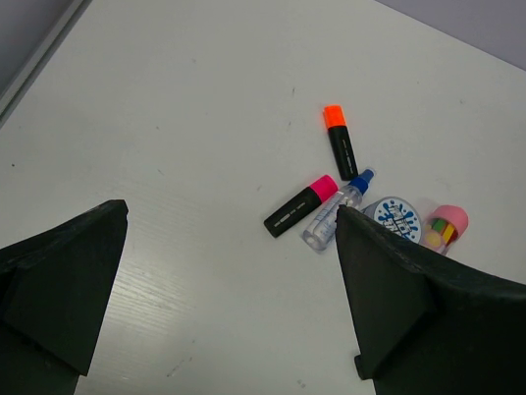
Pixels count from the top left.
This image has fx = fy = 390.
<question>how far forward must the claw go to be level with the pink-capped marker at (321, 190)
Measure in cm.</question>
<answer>approx. 19.2 centimeters</answer>
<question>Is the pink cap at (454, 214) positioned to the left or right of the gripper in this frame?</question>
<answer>right</answer>
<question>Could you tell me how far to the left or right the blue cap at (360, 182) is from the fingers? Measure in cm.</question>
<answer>14.7 centimeters to the right</answer>
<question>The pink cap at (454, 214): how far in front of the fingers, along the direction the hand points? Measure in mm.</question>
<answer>approx. 178 millimeters</answer>
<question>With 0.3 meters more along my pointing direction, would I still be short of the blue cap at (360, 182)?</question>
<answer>no</answer>
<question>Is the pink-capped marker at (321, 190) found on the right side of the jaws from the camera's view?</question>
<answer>yes</answer>
